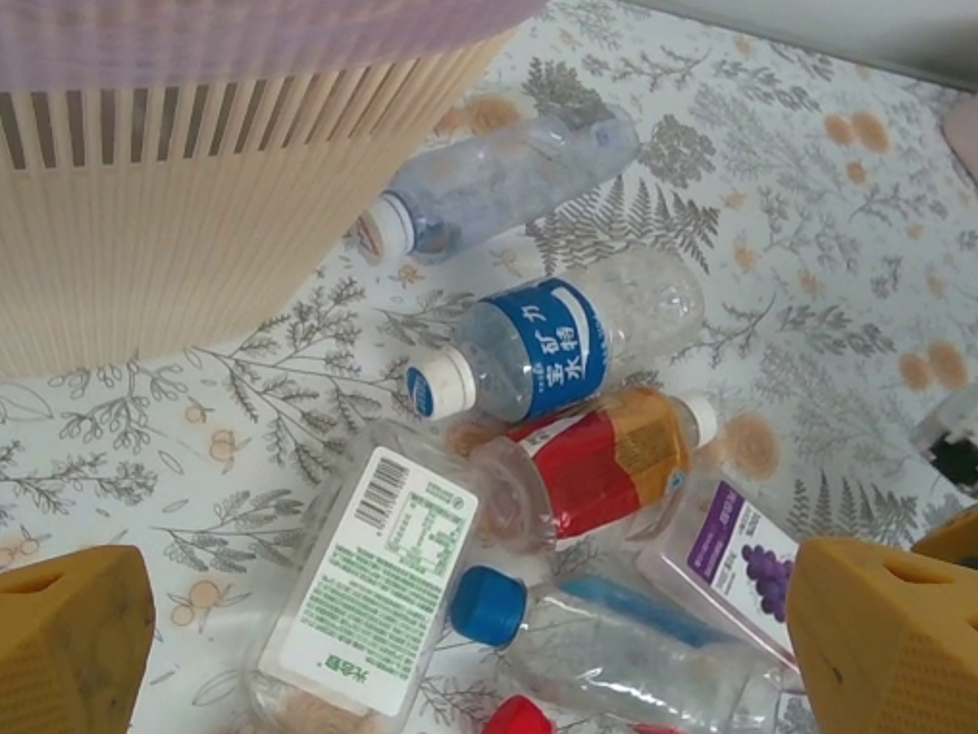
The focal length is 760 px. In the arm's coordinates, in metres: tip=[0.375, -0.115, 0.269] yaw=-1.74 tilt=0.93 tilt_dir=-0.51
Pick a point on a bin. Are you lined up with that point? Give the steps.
Bin: at (137, 203)
Where the gripper would land if lowered vertically: (222, 617)
Gap right in the image ~ -0.050 m
Gap up in the image ~ 0.088 m
Image right, in the arm's axes = (cos(yaw), sin(yaw)) = (cos(-1.74), sin(-1.74)) = (-0.168, -0.986)
Image up, in the arm's axes = (-sin(yaw), cos(yaw)) = (0.986, -0.168)
Move = gap right * image right + gap up * image up = -0.050 * (-0.168, -0.986) + 0.088 * (0.986, -0.168) = (0.095, 0.035) m
Target = tip + move = (0.375, -0.115) + (0.095, 0.035) = (0.470, -0.080) m
Length of the move = sqrt(0.095**2 + 0.035**2) = 0.101 m
Lined up (within 0.02 m)? 0.101 >= 0.02, so no
